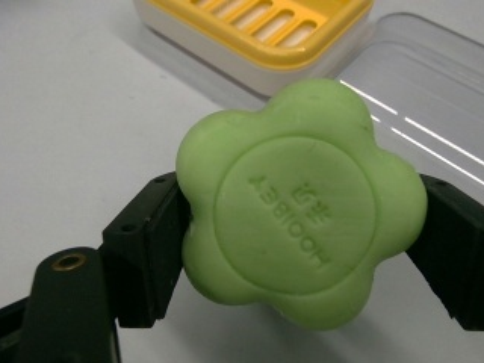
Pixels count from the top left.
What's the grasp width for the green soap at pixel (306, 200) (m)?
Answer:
Around 0.054 m
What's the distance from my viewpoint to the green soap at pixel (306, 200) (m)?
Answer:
Around 0.073 m
